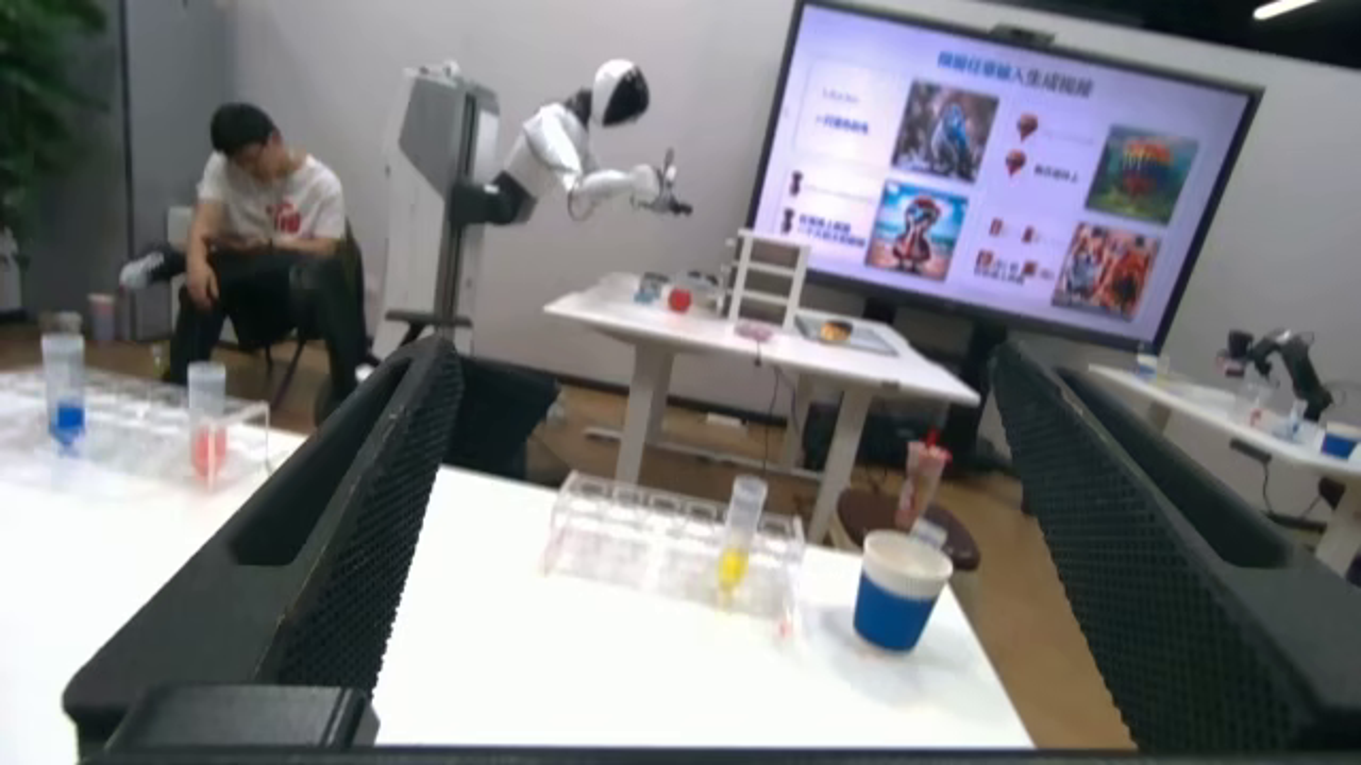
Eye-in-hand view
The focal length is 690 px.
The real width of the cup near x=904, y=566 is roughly 6.4 cm.
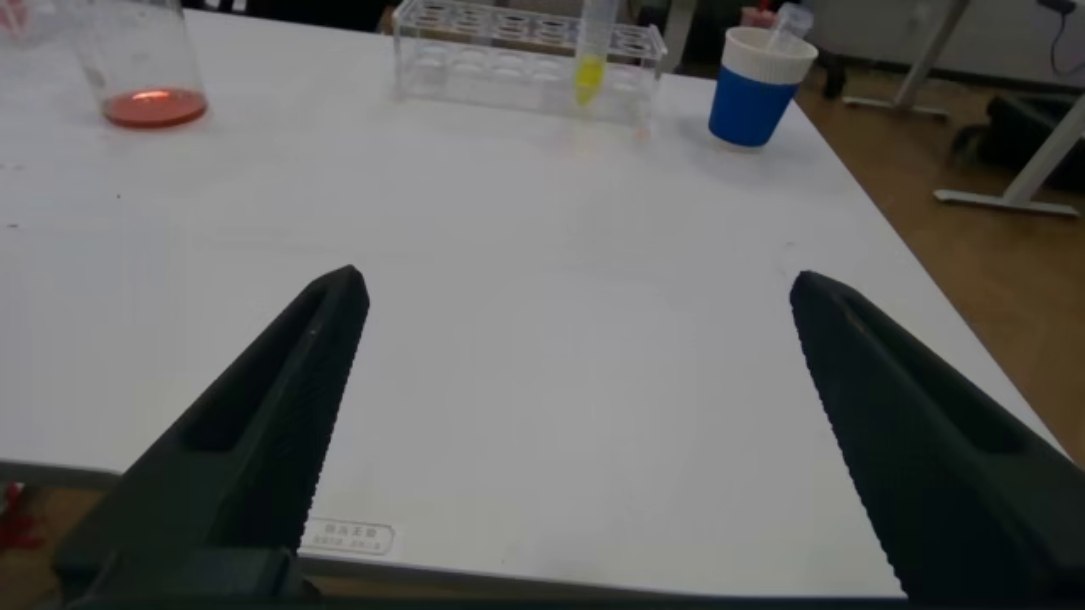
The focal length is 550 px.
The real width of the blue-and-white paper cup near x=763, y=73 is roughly 6.5 cm.
